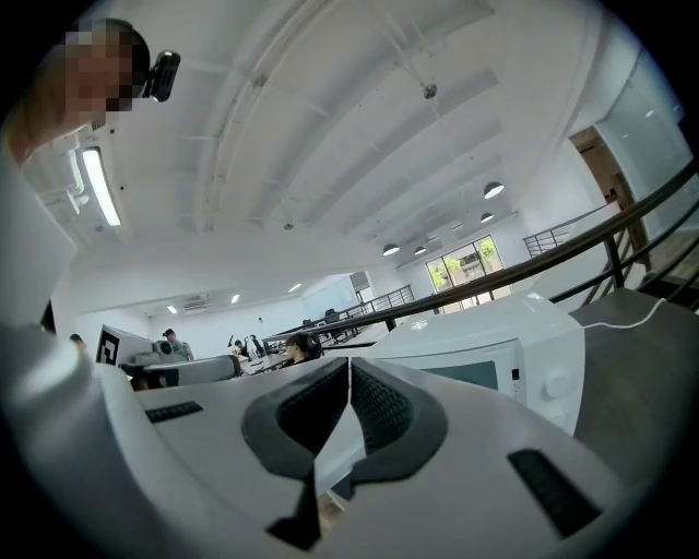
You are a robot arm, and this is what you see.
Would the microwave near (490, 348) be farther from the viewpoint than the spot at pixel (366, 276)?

No.

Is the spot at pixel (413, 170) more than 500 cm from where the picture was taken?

No.

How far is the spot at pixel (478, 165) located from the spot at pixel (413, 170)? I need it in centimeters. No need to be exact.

Roughly 211 cm.

